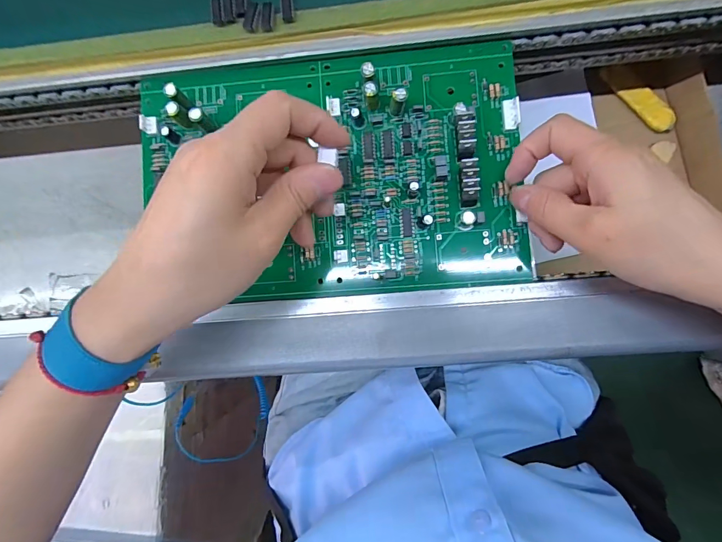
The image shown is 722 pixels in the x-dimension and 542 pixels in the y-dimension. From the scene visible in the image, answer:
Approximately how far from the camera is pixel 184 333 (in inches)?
10.18

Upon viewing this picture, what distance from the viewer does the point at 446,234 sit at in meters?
0.253

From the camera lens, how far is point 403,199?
0.256m

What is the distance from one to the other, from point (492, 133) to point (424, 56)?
71 millimetres

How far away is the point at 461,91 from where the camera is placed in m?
0.257

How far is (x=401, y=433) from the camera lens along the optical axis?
30.6 cm

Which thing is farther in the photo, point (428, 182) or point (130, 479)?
point (130, 479)

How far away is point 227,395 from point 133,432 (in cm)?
19.8

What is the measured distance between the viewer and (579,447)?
36.6cm

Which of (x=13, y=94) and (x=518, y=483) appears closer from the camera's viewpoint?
(x=518, y=483)

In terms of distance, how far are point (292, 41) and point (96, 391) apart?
23.9 centimetres

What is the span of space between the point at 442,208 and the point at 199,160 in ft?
0.513

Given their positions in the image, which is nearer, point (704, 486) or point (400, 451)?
point (400, 451)

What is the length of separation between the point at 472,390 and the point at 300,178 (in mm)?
250

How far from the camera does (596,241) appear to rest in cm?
19.5

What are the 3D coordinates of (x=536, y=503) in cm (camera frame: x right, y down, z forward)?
(10.1, 13.4, 21.9)

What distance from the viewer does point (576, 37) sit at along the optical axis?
0.258 metres

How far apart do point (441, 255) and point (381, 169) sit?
0.071 meters

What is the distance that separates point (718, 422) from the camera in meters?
0.981

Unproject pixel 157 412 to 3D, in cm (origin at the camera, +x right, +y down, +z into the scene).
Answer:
(-26.9, 18.8, 50.3)

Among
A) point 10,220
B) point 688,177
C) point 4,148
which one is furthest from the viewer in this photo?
point 4,148

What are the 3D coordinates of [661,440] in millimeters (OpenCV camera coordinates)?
(887, 500, 1121)

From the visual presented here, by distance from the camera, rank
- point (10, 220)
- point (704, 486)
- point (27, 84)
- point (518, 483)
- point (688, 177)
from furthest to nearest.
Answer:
point (704, 486)
point (10, 220)
point (688, 177)
point (27, 84)
point (518, 483)
